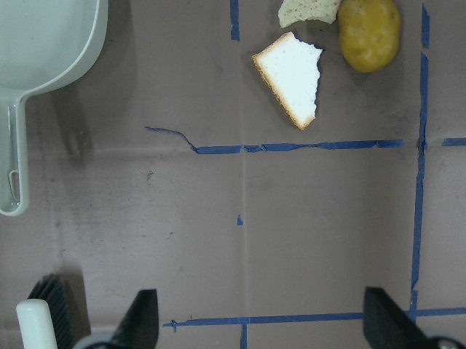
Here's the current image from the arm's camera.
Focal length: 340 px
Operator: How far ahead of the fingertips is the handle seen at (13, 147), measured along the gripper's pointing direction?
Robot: The handle seen at (13, 147) is 8.2 inches ahead.
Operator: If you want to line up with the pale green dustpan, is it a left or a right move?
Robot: Easy: left.
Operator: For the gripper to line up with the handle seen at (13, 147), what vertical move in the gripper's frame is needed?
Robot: Estimate: 2.5 inches up.
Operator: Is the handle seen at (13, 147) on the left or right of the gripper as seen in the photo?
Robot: Left, judging by the image.
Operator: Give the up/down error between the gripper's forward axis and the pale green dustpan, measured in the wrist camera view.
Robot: Just 7.7 inches up.
